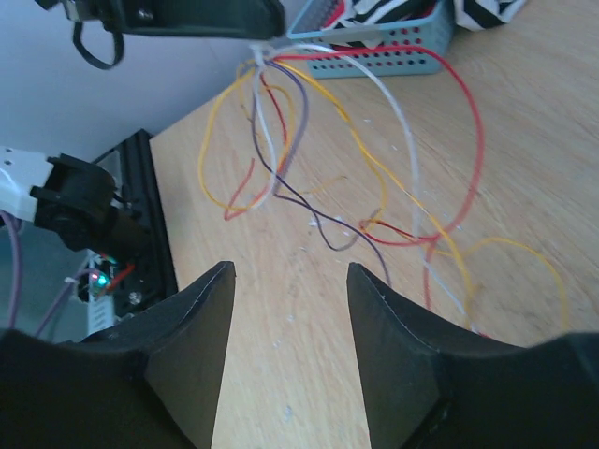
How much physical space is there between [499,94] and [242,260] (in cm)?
35.3

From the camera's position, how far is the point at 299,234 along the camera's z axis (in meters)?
0.424

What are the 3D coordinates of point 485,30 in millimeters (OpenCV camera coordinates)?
(245, -262, 484)

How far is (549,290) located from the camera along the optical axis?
0.288 meters

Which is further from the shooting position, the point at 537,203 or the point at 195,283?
the point at 537,203

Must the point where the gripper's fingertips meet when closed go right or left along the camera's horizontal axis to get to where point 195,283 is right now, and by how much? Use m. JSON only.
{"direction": "left", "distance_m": 0.028}

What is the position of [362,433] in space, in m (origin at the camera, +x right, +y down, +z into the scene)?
(0.048, 0.163, 0.287)

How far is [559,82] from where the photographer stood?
390mm

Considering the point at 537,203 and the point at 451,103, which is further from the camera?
the point at 451,103

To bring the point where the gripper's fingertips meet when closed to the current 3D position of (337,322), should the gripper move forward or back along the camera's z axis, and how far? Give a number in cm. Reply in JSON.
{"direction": "forward", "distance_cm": 19.8}

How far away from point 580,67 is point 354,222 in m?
0.294

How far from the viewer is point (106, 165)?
2.343 feet

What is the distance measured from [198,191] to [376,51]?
0.316 metres

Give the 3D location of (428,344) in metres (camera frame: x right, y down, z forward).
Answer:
(0.024, 0.022, 0.068)

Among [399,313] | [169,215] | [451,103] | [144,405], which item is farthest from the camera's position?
[169,215]

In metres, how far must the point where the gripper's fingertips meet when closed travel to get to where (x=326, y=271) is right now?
0.236

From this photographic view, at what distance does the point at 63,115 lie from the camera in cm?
66.9

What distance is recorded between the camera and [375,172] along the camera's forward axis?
0.427 m

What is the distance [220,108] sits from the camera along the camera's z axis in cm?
66.2

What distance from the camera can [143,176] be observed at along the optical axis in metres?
0.626

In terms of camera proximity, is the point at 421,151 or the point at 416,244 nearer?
the point at 416,244

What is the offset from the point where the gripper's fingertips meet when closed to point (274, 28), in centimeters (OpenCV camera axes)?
(-0.7, -10.8, 1.7)

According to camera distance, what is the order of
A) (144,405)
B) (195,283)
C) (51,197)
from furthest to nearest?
(51,197)
(195,283)
(144,405)

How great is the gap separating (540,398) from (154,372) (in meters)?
0.064

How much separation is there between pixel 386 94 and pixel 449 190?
7.46 inches

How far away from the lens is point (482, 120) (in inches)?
15.95

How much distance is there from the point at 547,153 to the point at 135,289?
48.9 centimetres
